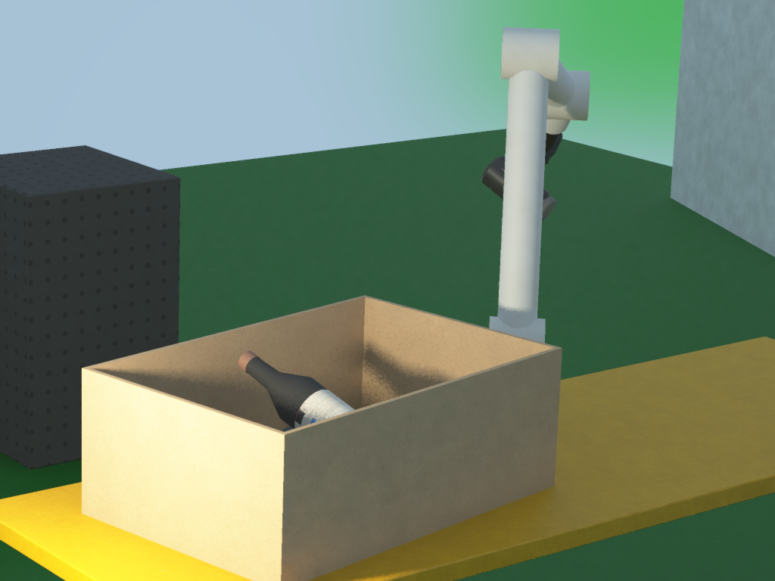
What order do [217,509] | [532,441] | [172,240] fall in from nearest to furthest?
1. [217,509]
2. [532,441]
3. [172,240]

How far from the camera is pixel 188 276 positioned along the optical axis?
22.939ft

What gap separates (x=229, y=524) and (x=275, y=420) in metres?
0.489

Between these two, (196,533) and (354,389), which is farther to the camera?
(354,389)

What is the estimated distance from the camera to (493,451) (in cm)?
328.3

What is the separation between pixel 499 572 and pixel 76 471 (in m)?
1.103

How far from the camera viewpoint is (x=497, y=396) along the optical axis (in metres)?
3.265

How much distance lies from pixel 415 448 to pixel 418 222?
470.3 cm

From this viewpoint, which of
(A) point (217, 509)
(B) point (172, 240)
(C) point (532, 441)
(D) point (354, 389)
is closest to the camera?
(A) point (217, 509)

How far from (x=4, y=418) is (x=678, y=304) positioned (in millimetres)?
2409

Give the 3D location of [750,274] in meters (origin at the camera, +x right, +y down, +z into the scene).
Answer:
(1.176, -0.050, 7.262)

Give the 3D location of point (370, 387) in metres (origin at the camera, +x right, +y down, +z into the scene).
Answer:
(-0.028, 0.158, 3.634)

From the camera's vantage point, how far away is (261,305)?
6.696 metres

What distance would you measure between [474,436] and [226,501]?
412mm

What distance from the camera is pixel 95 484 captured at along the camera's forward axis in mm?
3204

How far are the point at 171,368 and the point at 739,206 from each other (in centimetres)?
473.5

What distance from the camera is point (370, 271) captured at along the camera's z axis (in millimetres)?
7126

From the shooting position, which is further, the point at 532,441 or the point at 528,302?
the point at 528,302

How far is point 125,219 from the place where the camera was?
5233 millimetres

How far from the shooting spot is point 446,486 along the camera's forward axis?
3.215 metres

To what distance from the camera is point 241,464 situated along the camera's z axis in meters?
2.993

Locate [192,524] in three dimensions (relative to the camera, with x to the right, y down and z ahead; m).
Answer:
(-0.268, 0.322, 3.079)
